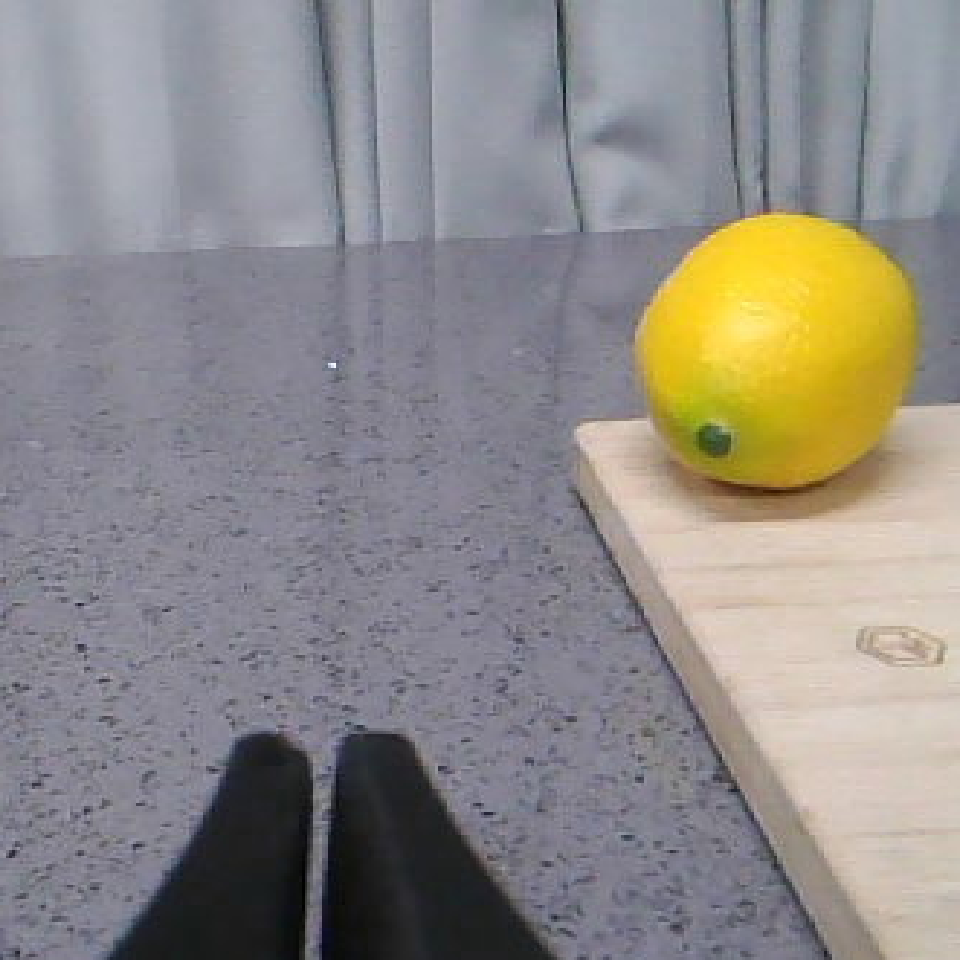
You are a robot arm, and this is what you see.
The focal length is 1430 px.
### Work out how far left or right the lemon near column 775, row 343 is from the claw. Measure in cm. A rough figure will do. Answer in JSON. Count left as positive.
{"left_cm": -11}

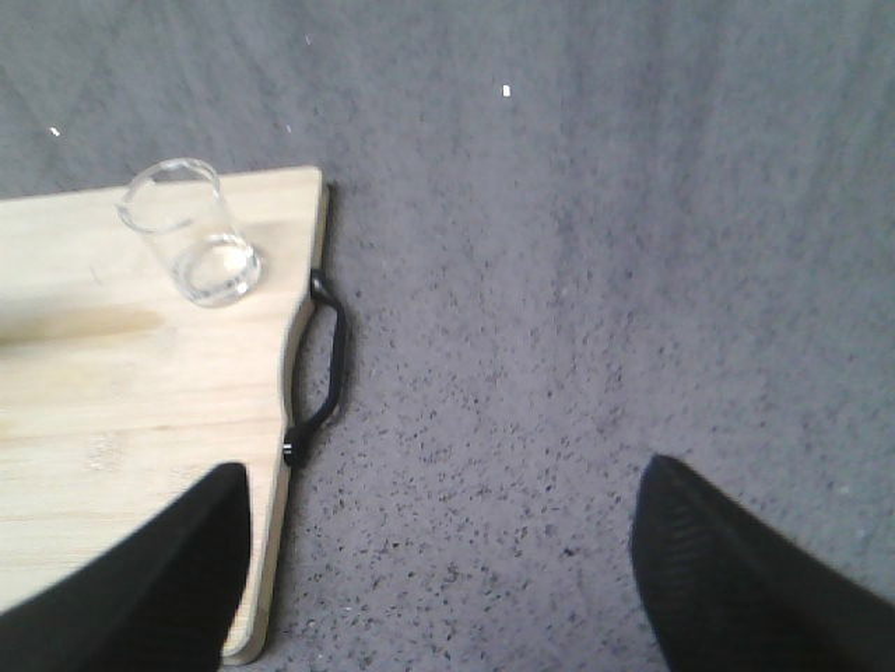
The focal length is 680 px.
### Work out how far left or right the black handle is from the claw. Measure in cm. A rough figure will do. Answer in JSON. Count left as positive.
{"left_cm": 7}

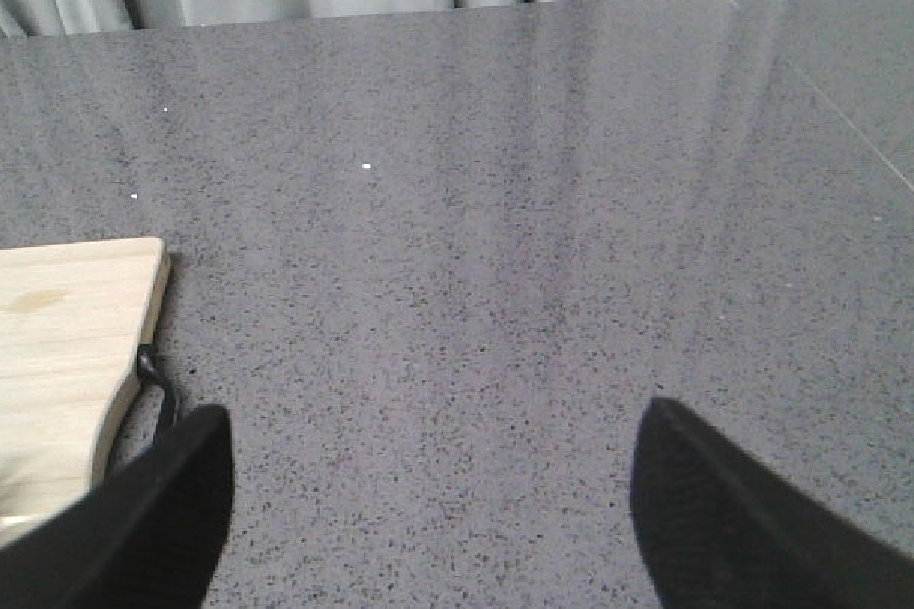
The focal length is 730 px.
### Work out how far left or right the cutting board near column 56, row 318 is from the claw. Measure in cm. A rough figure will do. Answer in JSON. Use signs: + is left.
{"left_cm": 20}

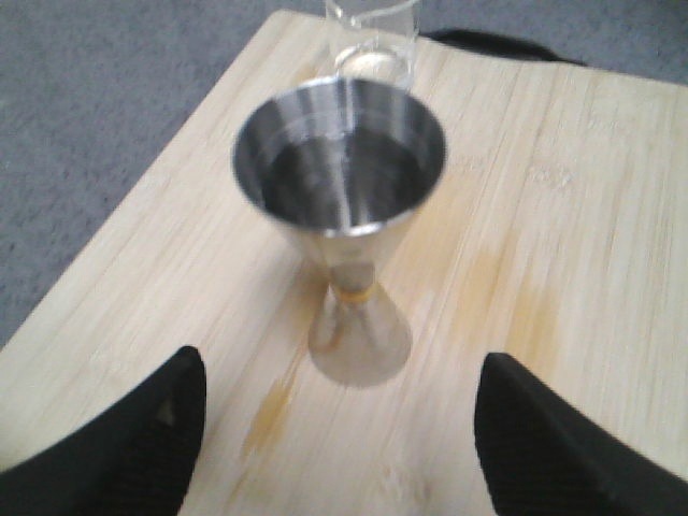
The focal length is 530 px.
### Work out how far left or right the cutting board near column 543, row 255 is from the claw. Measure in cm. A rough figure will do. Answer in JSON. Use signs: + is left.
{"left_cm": -9}

